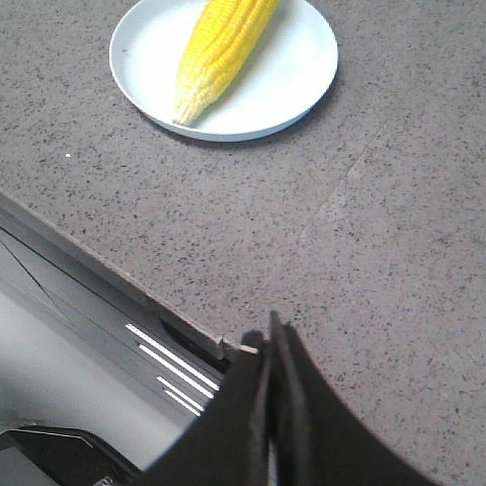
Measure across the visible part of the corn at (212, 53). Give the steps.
True size ≈ 4.3 cm
Edges: (188, 40), (239, 68)
Apparent size = √((239 − 188)² + (68 − 40)²) = 58 px
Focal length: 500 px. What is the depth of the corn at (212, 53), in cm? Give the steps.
Depth = focal length × true size ÷ apparent size = 500 × 4.3 ÷ 58 = 37.1 cm
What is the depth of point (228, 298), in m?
0.319
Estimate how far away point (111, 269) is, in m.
0.326
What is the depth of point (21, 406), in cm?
112.8
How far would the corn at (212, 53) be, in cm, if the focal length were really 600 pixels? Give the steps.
Depth = focal length × true size ÷ apparent size = 600 × 4.3 ÷ 58 = 44.5 cm
